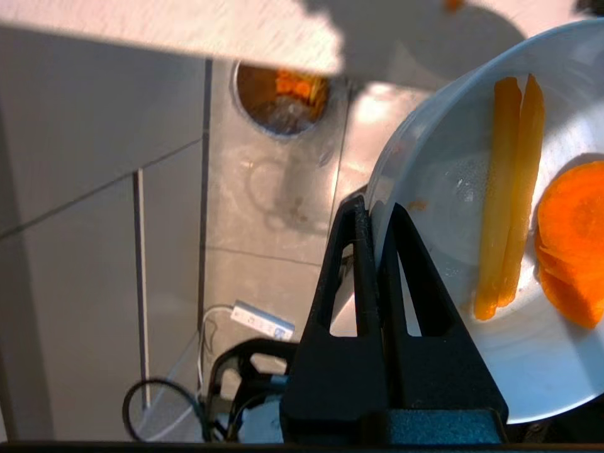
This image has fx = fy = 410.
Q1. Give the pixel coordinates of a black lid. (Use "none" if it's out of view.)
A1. none

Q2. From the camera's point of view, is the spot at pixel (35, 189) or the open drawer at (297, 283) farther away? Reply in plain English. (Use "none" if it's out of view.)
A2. none

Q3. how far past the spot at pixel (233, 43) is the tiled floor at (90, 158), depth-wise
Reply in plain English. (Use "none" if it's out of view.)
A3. The front-to-back separation from the spot at pixel (233, 43) back to the tiled floor at (90, 158) is 337 mm.

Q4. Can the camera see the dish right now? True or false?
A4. true

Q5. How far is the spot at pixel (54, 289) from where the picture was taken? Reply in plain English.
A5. The distance between the lens and the spot at pixel (54, 289) is 594 mm.

